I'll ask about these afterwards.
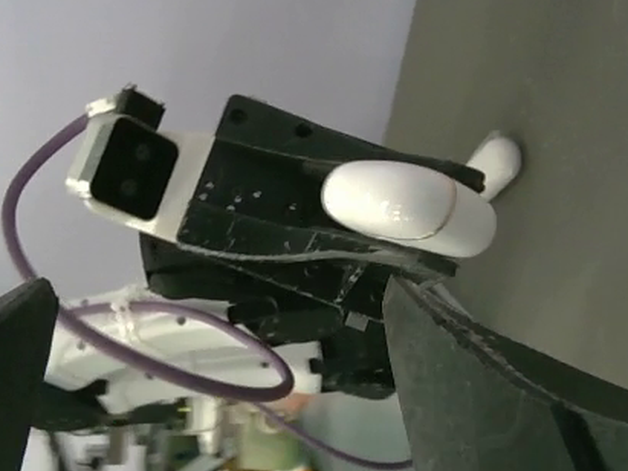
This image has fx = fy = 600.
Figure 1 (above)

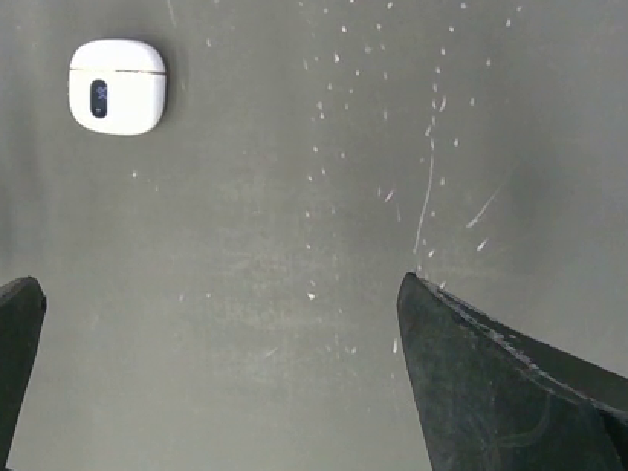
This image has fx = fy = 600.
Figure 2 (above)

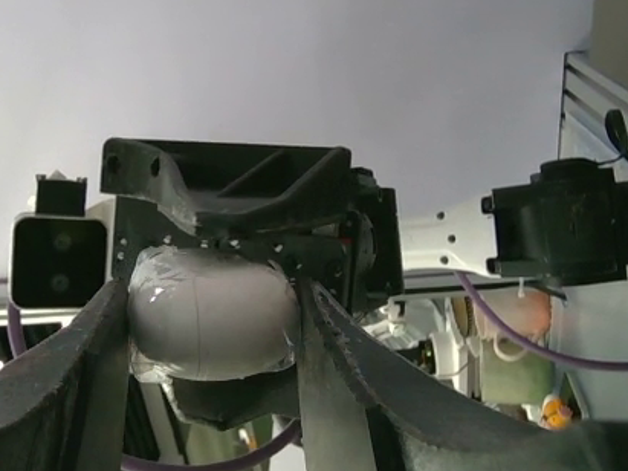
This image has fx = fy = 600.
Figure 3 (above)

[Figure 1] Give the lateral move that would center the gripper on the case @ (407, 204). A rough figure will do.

right 5 centimetres

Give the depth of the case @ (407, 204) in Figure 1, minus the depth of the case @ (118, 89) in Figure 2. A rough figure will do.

-11 centimetres

